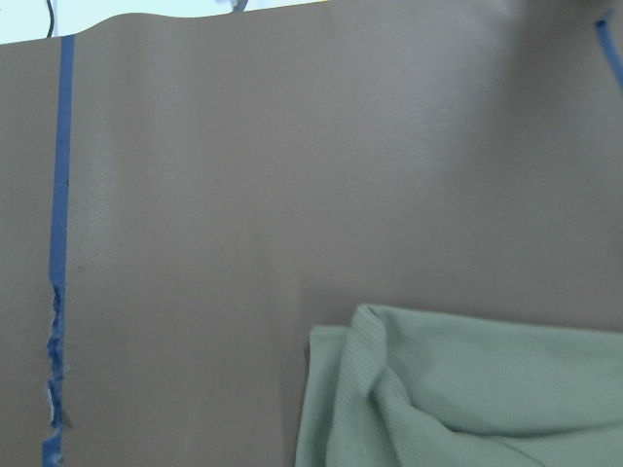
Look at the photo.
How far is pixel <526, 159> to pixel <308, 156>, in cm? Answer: about 14.6 cm
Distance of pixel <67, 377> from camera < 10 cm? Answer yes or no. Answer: no
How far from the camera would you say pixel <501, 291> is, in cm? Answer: about 26.9 cm
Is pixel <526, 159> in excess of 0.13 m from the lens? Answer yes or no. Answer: yes
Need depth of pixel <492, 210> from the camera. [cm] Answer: about 28.8 cm
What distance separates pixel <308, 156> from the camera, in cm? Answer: about 30.5 cm
